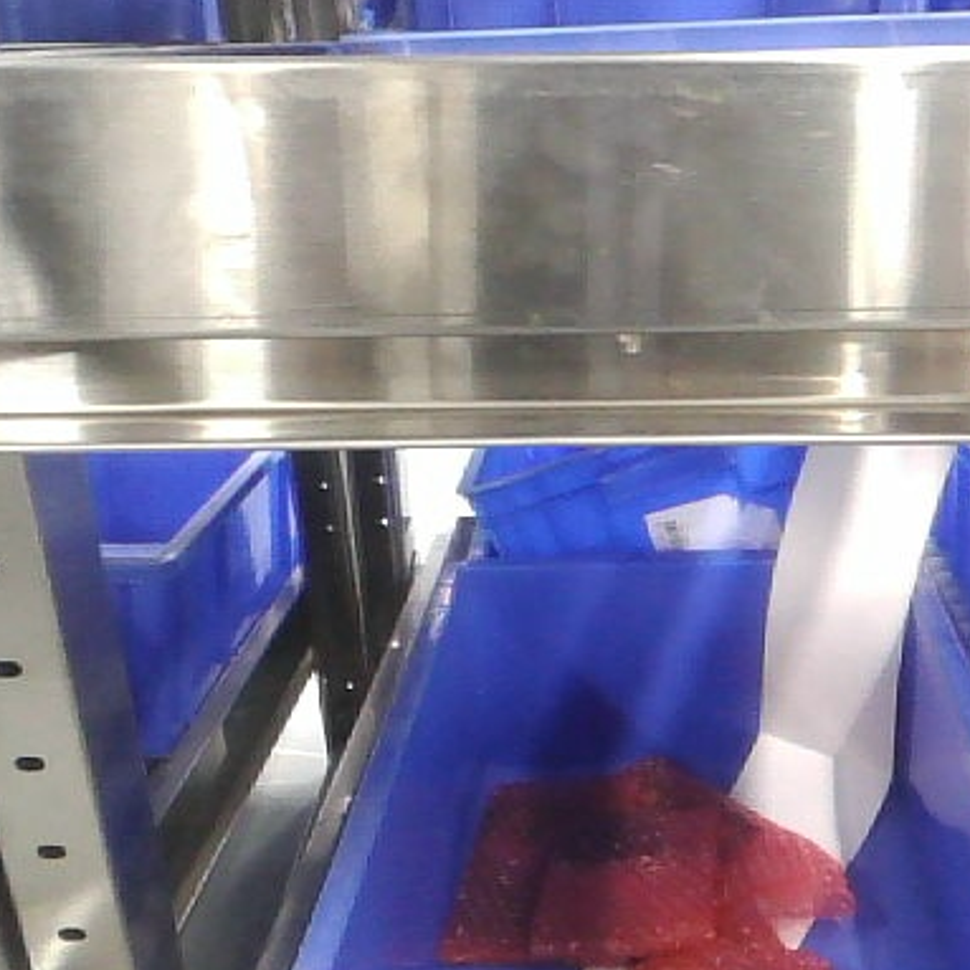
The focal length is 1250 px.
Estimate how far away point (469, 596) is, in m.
0.927
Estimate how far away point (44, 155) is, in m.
0.306
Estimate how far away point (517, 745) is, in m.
0.962
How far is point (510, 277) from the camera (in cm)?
31.4
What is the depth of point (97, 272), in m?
0.314
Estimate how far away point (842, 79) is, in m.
0.300
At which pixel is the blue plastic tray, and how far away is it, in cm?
(913, 24), 53.7 cm
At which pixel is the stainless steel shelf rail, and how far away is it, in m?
(598, 241), 0.312 m
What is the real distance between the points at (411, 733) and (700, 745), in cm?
29.8
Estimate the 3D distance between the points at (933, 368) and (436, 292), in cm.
13.9
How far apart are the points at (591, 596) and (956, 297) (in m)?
0.656
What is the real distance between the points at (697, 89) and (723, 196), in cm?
2.6
